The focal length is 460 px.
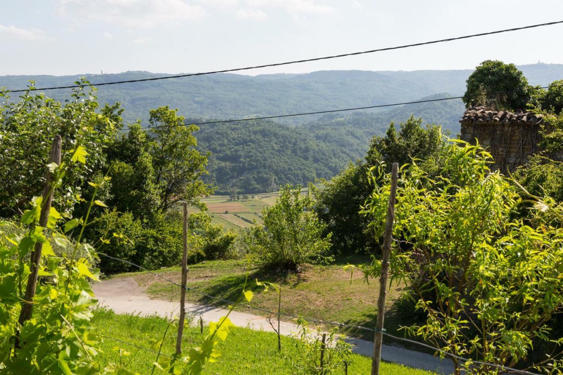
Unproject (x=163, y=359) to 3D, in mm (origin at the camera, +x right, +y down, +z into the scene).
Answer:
(-568, 830, 2205)

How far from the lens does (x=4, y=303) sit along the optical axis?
7.33 ft

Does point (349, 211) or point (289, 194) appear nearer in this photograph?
point (289, 194)

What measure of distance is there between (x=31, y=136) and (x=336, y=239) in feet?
62.3

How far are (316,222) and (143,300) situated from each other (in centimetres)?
706

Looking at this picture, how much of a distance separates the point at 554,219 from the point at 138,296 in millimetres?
14167

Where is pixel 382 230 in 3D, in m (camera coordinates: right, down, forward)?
(0.92, 0.39, 4.17)

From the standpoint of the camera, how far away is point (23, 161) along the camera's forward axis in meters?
7.54

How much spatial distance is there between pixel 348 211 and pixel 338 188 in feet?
5.37

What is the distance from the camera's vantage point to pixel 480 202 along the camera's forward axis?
4016mm

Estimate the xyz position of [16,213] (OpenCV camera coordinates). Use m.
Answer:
(-6.22, 0.62, 10.77)

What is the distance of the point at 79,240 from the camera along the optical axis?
2.11 m

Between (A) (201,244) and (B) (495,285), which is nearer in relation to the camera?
(B) (495,285)

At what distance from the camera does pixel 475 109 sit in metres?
17.5

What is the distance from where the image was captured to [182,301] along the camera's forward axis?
17.6 ft

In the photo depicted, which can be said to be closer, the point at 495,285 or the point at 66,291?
the point at 66,291

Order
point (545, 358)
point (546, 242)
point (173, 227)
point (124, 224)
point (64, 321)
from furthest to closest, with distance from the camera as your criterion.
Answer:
1. point (173, 227)
2. point (124, 224)
3. point (545, 358)
4. point (546, 242)
5. point (64, 321)

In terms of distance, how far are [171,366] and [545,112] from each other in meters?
16.1

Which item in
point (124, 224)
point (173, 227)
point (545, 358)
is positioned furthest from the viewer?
point (173, 227)

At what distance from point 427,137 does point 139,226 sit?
16.4 m

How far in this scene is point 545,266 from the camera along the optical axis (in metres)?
3.86

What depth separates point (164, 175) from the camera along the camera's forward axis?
28.5m

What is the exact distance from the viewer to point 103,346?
758 cm
